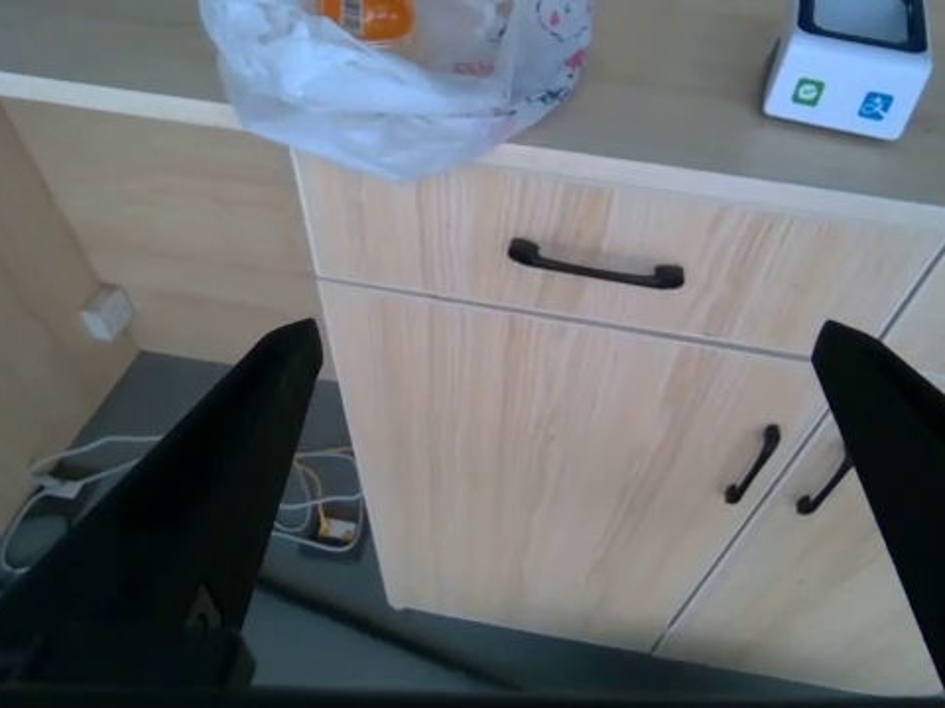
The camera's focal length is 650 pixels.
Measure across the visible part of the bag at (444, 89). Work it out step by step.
Real span ≈ 21.5 cm
Endpoints: (227, 89), (571, 89)
Apparent span = 571 - 227 = 344 px
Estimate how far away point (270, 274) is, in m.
1.22
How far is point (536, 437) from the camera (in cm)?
64.7
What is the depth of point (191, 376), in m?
1.42
